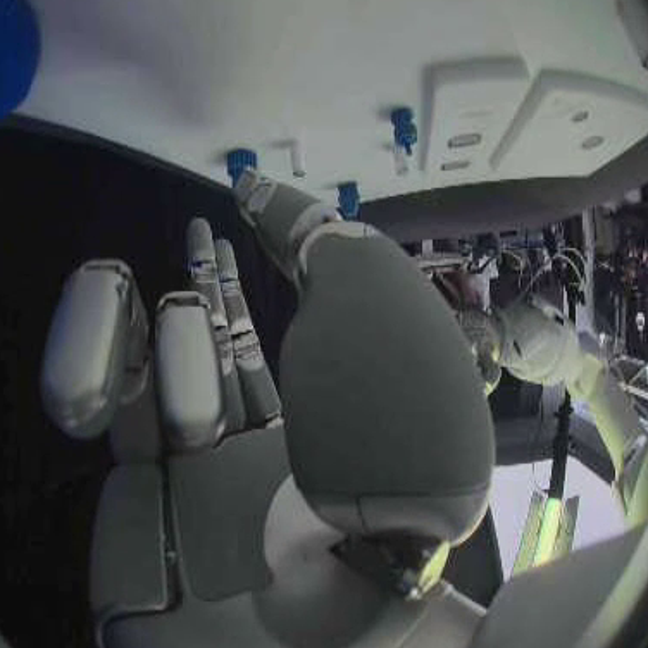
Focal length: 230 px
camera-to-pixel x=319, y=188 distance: 0.214m
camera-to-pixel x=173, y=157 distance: 0.115m
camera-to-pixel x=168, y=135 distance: 0.094m
